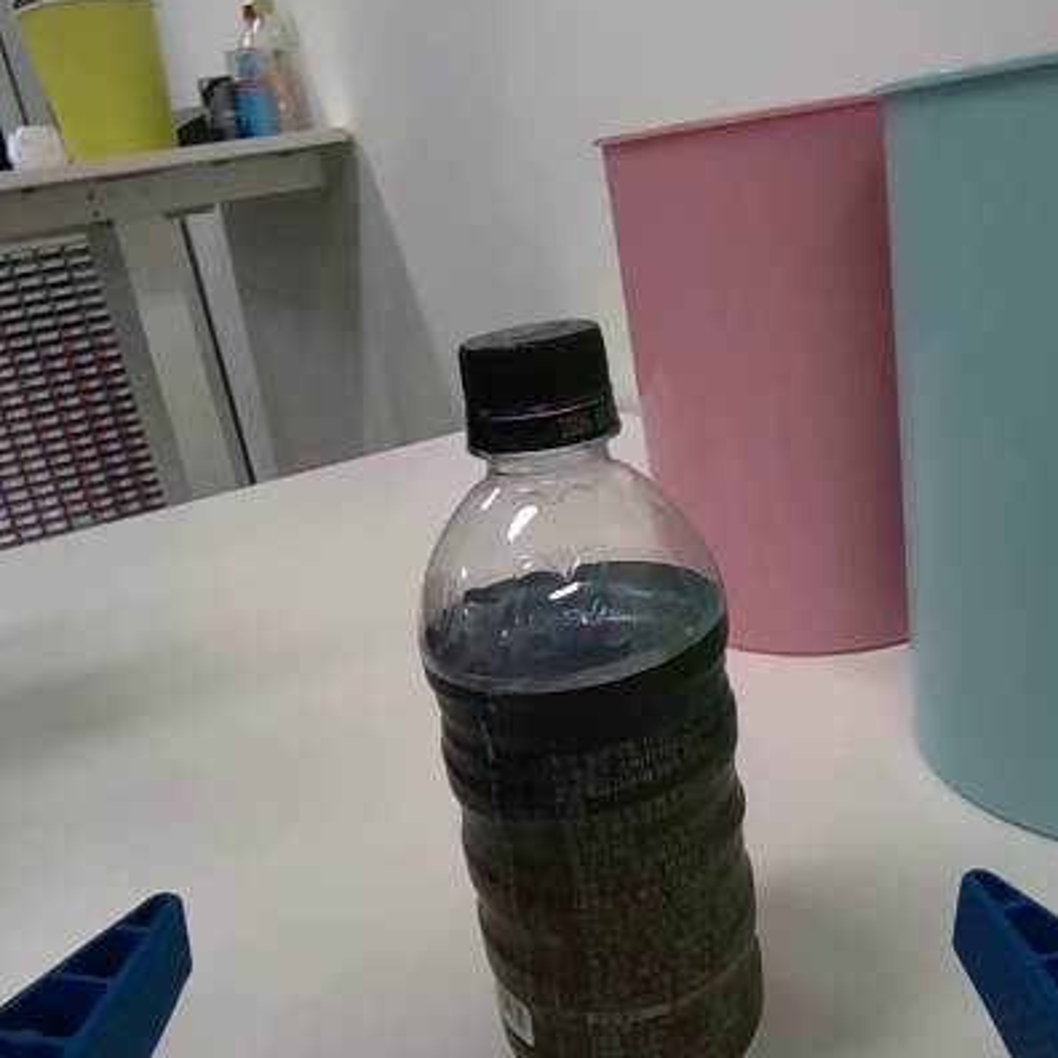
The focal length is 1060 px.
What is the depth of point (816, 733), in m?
0.405
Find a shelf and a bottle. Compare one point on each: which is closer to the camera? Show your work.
Shelf: pixel (137, 183), depth: about 141.9 cm
Bottle: pixel (589, 746), depth: about 21.2 cm
Depths: 21.2 < 141.9
Closer to the camera: bottle
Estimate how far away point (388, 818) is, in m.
0.392
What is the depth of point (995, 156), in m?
0.256
